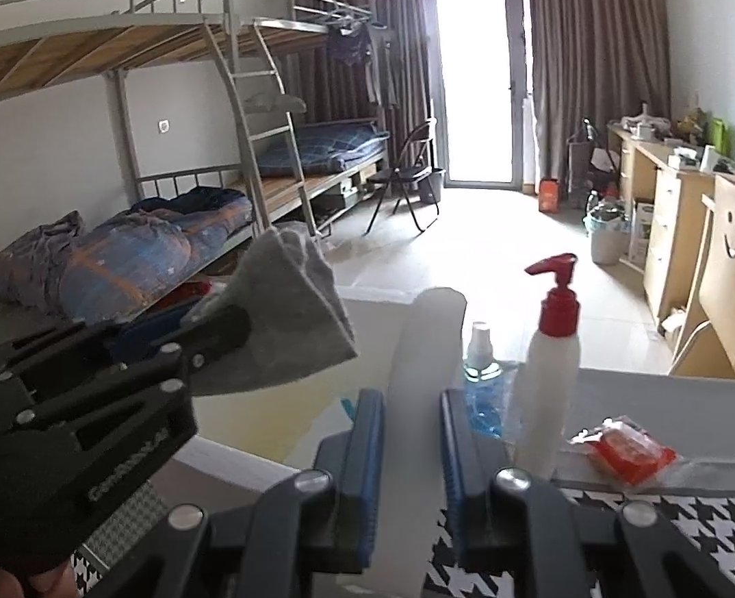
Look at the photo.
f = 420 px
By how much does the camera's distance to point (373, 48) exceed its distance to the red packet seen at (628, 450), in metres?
2.59 m

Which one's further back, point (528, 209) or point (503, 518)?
point (528, 209)

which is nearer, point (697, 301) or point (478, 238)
point (697, 301)

